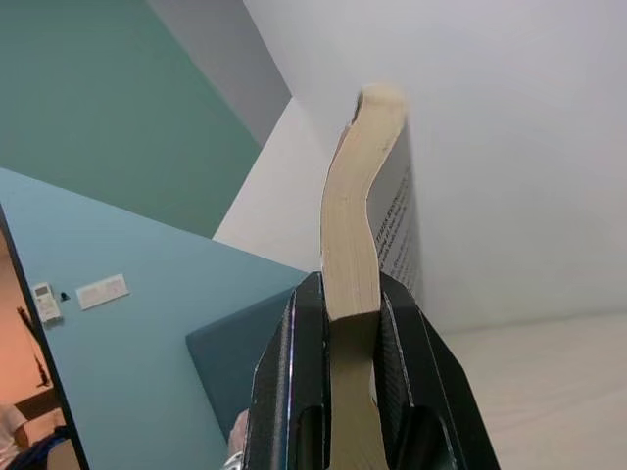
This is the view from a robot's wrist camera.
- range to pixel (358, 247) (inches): 4
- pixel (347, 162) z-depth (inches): 5
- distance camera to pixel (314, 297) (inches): 3
